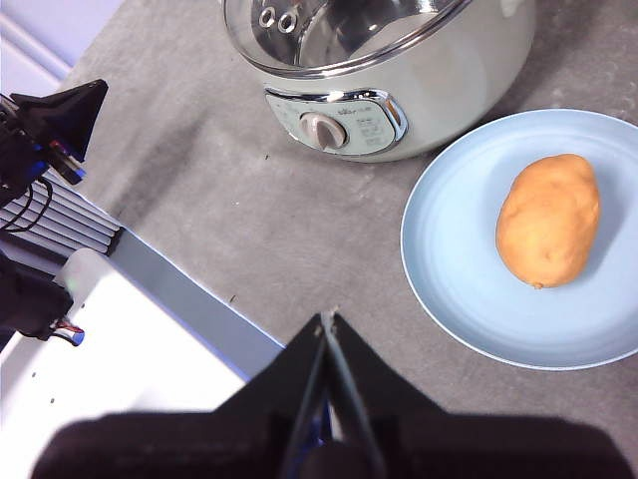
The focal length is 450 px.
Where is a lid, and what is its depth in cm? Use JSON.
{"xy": [329, 34], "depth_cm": 47.6}
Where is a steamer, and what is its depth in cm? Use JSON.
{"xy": [399, 90], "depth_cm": 32.2}
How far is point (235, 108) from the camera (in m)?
0.547
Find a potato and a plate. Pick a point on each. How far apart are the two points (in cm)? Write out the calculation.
Potato: pixel (550, 221), depth ≈ 28.8 cm
Plate: pixel (449, 270), depth ≈ 35.9 cm
Gap across the image ≈ 5.9 cm
Depth gap = 35.9 - 28.8 = 7.1 cm
Distance = sqrt(gap across the image^2 + depth gap^2) = sqrt(5.9^2 + 7.1^2) = 9.2 cm
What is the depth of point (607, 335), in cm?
29.6
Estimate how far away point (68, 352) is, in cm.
51.2
